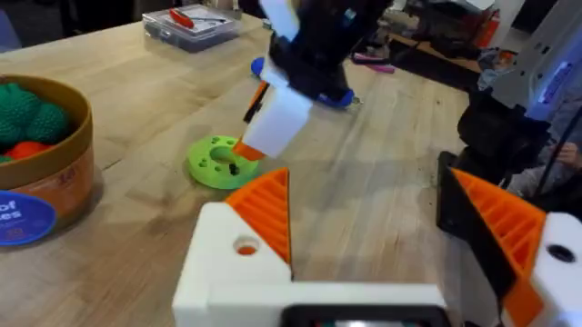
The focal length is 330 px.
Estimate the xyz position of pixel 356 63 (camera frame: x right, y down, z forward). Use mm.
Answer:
(179, -274, 874)

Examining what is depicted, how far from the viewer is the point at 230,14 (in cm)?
86.6

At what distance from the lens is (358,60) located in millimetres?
875

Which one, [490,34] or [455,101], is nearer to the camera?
[455,101]

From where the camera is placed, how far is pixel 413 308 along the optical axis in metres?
0.082

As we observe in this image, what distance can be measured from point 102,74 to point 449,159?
0.583 metres

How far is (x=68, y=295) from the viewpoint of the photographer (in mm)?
264

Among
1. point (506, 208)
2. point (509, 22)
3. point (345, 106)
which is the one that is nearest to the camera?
point (506, 208)

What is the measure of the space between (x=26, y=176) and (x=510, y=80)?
0.489m

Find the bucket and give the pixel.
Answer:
[45, 173]

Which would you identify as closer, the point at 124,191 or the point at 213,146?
the point at 124,191

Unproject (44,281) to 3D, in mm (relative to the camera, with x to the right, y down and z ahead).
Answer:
(-199, 93, 269)

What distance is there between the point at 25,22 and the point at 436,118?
306.8cm

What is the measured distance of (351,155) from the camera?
518 mm

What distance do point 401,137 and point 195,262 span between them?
0.557 m

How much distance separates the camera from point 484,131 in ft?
1.338

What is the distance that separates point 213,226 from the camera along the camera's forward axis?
11.7cm

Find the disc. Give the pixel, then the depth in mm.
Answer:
[222, 162], 429 mm

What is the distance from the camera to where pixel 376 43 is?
4.367ft
